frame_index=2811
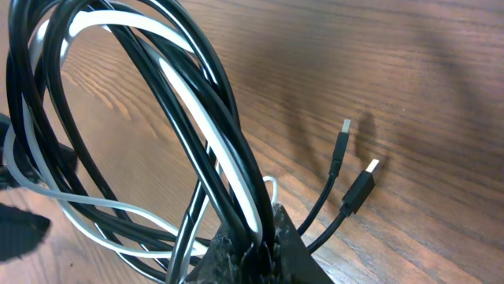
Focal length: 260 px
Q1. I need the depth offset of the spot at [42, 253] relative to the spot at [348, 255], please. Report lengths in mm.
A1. About 206 mm further away.

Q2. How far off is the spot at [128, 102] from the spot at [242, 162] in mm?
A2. Close to 362 mm.

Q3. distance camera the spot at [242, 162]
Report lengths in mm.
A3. Roughly 81 mm.

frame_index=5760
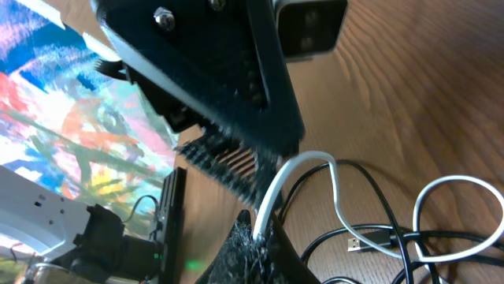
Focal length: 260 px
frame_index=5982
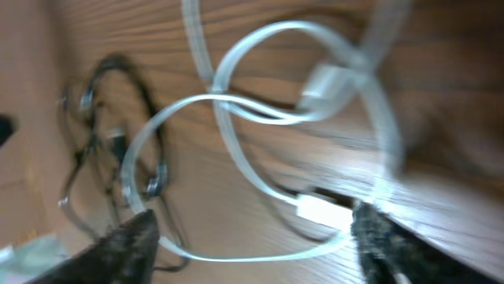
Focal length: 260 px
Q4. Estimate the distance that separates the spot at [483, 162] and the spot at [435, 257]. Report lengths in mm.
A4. About 48 mm apart.

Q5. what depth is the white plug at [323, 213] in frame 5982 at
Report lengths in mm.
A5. Roughly 131 mm.

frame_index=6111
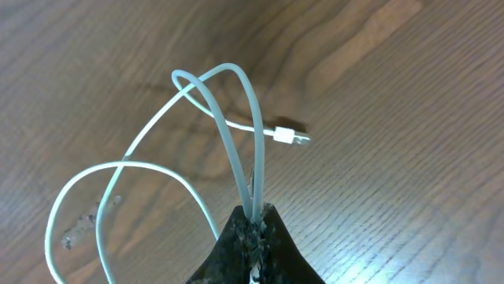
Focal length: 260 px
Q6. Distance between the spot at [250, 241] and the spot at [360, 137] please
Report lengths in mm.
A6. 152 mm or so.

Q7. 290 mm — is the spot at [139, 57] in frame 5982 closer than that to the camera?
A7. yes

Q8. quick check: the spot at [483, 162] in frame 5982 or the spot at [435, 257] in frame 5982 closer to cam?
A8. the spot at [435, 257] in frame 5982

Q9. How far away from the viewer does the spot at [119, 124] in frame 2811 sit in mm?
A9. Looks like 382 mm.

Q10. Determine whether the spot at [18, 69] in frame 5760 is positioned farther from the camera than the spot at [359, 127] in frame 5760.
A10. yes

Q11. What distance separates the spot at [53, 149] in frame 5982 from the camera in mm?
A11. The spot at [53, 149] in frame 5982 sits about 497 mm away.

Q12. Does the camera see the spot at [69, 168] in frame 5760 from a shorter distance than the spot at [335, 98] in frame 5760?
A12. no

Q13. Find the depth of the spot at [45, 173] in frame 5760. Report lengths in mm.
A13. Around 1116 mm.

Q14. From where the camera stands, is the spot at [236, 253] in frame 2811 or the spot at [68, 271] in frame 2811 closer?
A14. The spot at [236, 253] in frame 2811 sits closer.

